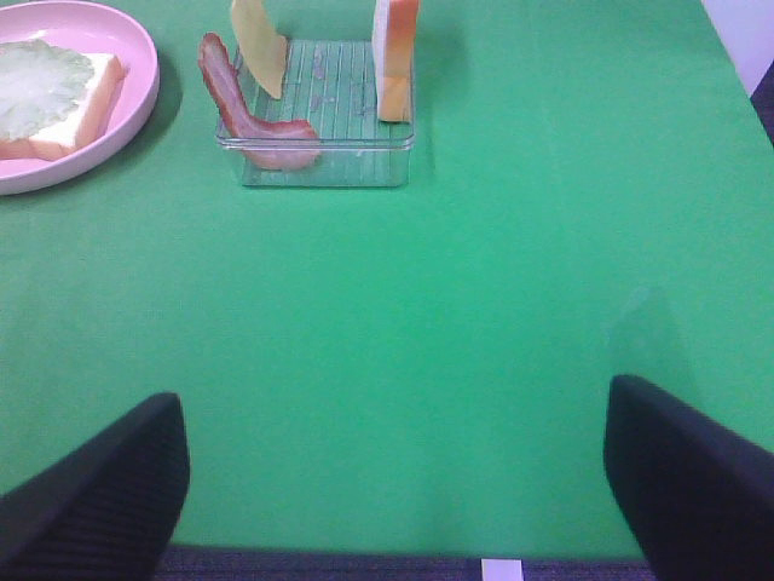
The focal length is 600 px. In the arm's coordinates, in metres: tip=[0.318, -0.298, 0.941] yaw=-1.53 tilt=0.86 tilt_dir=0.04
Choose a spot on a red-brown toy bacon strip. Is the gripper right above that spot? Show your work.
Red-brown toy bacon strip: pixel (219, 73)
Spot straight below the gripper: (377, 532)
Gap right in the picture ≈ -0.104 m
Gap up in the picture ≈ 0.276 m
Picture right, in the arm's axes = (cos(yaw), sin(yaw)) = (cos(-1.53), sin(-1.53)) = (0.041, -0.999)
Picture up, in the arm's axes = (-sin(yaw), cos(yaw)) = (0.999, 0.041)
Move = gap right * picture right + gap up * picture up = -0.104 * (0.041, -0.999) + 0.276 * (0.999, 0.041) = (0.271, 0.115) m
New position = tip + move = (0.318, -0.298) + (0.271, 0.115) = (0.589, -0.183) m
Length of the move = sqrt(0.271^2 + 0.115^2) = 0.294 m
Lined up (within 0.02 m)? 0.294 >= 0.02, so no
